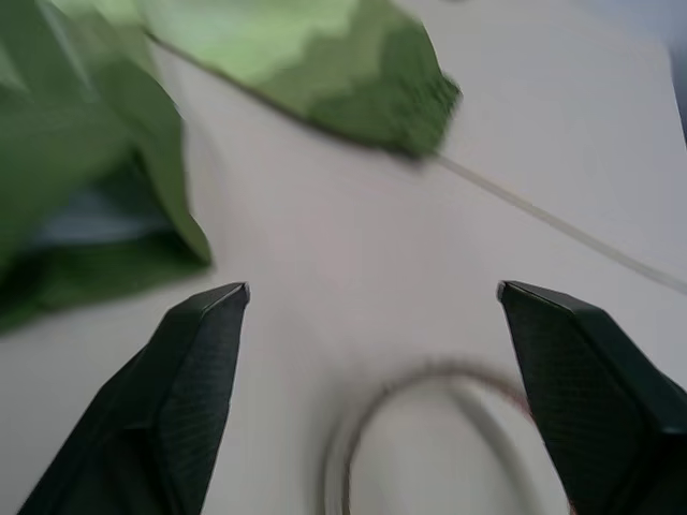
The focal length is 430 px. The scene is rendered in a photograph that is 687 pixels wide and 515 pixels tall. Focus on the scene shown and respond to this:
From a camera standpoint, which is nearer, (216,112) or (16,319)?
(16,319)

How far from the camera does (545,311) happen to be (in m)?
0.081

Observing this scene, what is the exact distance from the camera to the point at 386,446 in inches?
5.58

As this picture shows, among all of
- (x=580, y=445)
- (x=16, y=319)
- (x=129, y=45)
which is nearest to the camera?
(x=580, y=445)

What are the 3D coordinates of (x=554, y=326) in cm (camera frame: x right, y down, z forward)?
(4.0, 1.3, 7.8)

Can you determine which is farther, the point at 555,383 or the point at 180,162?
the point at 180,162

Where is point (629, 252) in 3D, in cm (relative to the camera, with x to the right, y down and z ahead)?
(16.9, -0.3, 24.3)

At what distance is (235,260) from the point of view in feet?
0.552

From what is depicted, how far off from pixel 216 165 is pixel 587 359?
6.92 inches

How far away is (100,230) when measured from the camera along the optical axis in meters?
0.147

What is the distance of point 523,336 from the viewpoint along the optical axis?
0.091 meters

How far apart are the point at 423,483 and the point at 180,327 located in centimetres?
10.8

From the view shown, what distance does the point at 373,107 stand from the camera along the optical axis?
0.235 metres

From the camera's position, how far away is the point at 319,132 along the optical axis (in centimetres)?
23.8

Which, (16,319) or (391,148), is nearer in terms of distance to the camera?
(16,319)

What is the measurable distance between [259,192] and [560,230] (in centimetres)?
16.8

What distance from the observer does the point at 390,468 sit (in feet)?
0.455

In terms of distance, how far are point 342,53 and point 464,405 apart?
20.5cm

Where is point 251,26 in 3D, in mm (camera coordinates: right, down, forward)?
(-51, -136, 248)

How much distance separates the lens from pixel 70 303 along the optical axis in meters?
0.141

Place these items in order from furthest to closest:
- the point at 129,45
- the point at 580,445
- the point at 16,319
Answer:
the point at 129,45
the point at 16,319
the point at 580,445

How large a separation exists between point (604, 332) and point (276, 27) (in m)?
0.250

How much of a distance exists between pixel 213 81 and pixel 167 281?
5.34 inches
